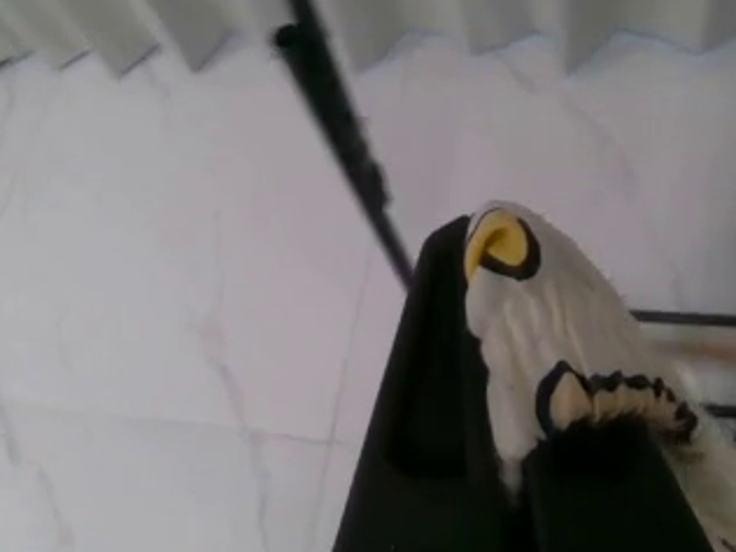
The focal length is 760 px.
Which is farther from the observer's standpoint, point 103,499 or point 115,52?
point 115,52

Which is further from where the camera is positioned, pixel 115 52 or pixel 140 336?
pixel 115 52

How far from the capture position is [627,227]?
4.138 feet

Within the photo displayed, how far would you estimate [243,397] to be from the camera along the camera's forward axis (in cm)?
129.7

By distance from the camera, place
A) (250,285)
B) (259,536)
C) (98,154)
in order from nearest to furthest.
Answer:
1. (259,536)
2. (250,285)
3. (98,154)

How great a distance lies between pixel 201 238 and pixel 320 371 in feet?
1.214

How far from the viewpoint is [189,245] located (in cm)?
145.4

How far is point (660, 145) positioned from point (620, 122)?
0.085m

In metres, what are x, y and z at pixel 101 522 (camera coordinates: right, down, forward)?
(-0.429, 0.401, 1.260)

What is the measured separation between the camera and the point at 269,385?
4.253ft

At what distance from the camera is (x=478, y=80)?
4.782 ft

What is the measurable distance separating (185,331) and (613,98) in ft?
2.918

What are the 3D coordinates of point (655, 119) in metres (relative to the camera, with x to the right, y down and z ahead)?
(0.522, -0.282, 1.331)

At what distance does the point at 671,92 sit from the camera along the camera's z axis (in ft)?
4.412

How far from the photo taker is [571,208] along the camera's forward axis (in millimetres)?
1295

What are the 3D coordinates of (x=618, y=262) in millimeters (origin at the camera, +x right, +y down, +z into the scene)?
(418, -23, 1235)

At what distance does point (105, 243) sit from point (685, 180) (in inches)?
42.75

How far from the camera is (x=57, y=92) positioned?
5.585 ft

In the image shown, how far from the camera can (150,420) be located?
1.321m

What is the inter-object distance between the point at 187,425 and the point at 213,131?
60.2cm

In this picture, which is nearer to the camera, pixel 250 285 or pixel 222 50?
pixel 250 285

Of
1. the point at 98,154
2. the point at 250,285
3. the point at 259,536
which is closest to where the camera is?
the point at 259,536

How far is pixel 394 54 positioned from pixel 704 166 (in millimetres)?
643
